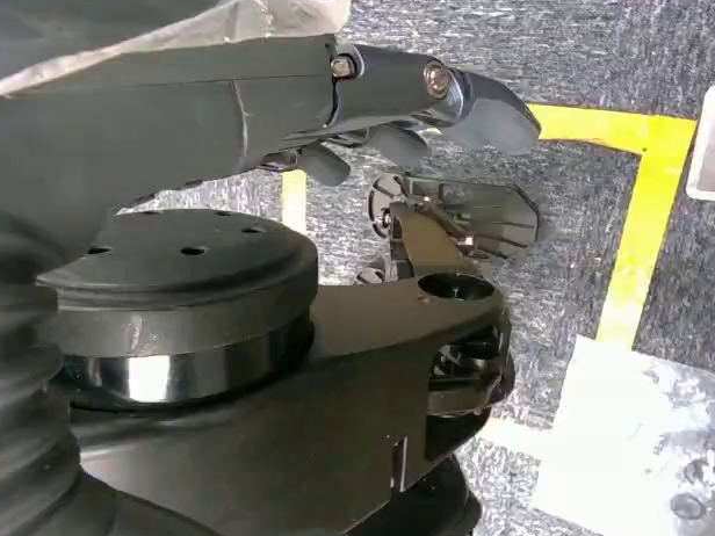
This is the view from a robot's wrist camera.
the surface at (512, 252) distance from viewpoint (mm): 614
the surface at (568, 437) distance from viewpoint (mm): 651
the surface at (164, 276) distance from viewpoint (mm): 162
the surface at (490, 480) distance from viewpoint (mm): 734
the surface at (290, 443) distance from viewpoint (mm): 194
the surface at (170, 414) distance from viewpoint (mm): 169
